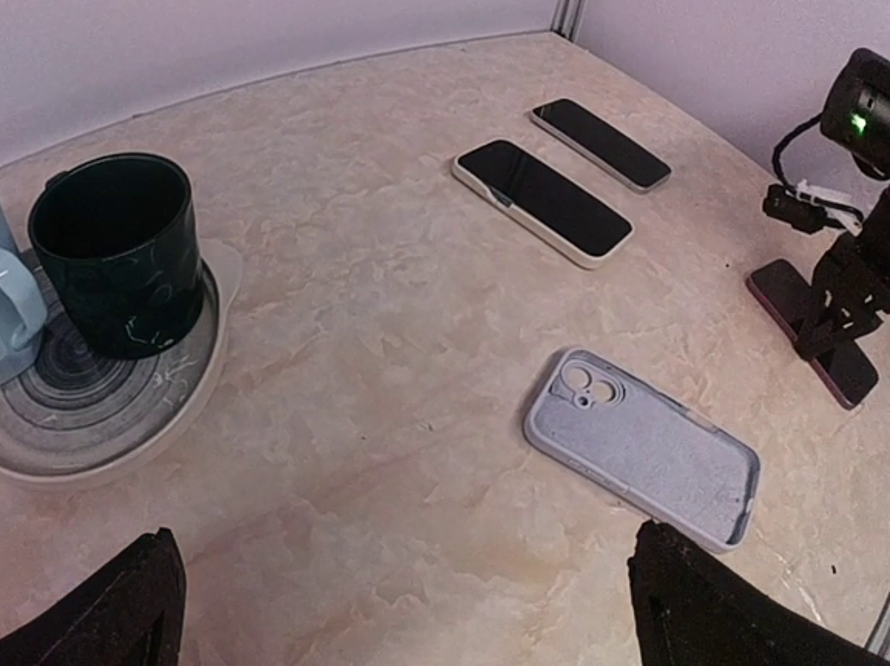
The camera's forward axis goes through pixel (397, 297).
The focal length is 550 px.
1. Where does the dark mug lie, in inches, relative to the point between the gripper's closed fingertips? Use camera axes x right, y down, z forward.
(-6.8, -3.4, 8.0)
